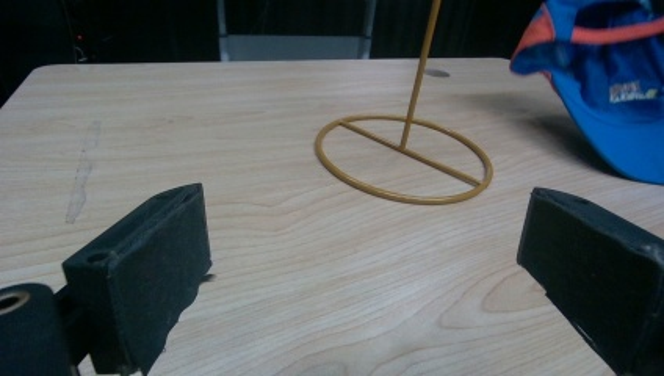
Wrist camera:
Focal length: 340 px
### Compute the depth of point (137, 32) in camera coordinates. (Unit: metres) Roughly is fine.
1.52 metres

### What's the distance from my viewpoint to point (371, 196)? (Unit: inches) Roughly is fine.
10 inches

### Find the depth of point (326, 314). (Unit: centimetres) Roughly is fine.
16 centimetres

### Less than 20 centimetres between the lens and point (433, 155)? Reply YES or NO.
NO

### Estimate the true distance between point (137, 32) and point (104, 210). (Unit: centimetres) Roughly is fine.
166 centimetres

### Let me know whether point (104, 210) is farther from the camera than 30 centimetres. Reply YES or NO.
NO

